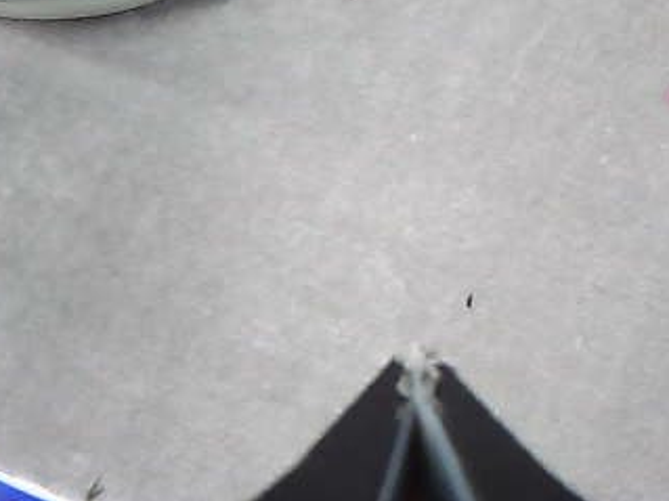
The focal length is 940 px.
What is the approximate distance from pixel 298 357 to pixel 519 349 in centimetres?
8.8

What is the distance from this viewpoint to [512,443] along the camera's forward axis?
0.10m

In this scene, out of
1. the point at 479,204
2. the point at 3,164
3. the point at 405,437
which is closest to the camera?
the point at 405,437

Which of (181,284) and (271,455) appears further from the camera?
(181,284)

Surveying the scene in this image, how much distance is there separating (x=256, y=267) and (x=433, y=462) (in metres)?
0.30

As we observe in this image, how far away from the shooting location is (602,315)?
1.219 ft

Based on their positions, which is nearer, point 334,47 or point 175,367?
point 175,367

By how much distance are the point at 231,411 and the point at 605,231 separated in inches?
6.59

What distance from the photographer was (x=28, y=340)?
0.40m

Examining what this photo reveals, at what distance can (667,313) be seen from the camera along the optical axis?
0.37m

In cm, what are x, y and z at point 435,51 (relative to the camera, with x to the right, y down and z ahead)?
(4.6, -9.2, 42.8)

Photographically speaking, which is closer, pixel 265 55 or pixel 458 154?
pixel 458 154

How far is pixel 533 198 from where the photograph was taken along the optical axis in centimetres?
39.5

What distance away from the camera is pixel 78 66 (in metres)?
0.45

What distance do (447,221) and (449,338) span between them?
2.02 inches

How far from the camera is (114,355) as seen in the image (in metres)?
0.39

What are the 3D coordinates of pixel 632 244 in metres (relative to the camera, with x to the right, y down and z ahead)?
(0.123, -0.002, 0.381)

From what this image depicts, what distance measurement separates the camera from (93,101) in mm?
440

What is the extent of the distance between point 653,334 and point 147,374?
0.20m

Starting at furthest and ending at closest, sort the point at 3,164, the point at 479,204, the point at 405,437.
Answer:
the point at 3,164, the point at 479,204, the point at 405,437

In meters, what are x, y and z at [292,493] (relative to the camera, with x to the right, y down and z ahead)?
(-0.004, 0.023, 0.092)

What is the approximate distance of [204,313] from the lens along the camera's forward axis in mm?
395

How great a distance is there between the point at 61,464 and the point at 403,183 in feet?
0.57
